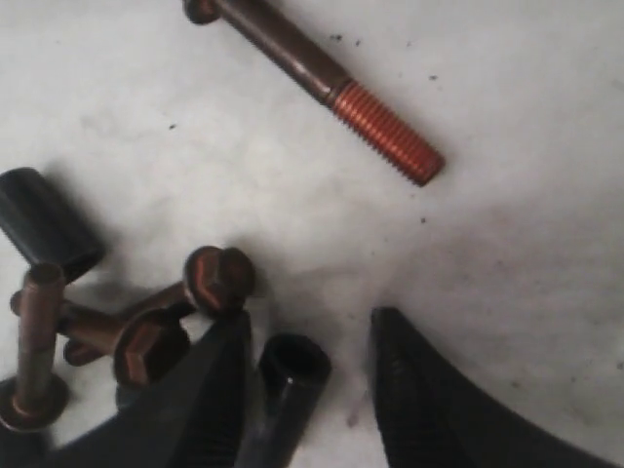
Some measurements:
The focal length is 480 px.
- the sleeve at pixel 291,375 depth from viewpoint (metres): 0.118
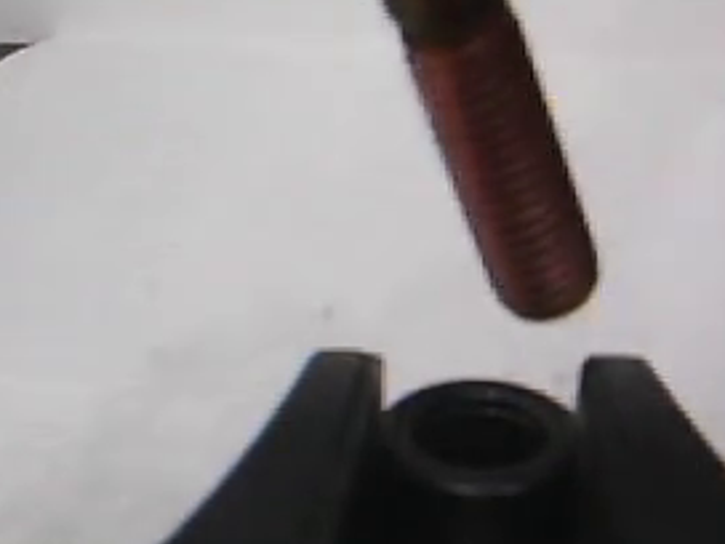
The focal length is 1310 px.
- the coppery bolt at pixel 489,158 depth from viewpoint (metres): 0.112
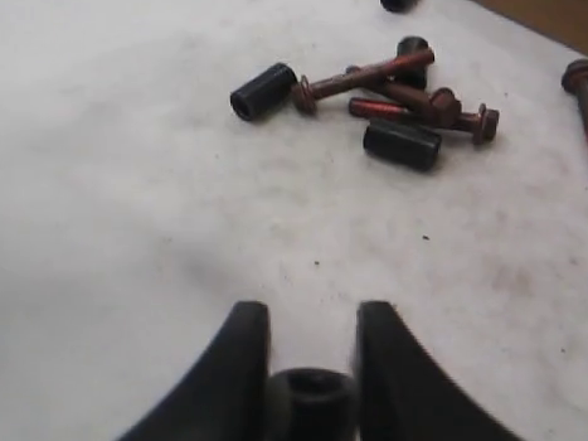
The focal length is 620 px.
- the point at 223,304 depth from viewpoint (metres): 0.246
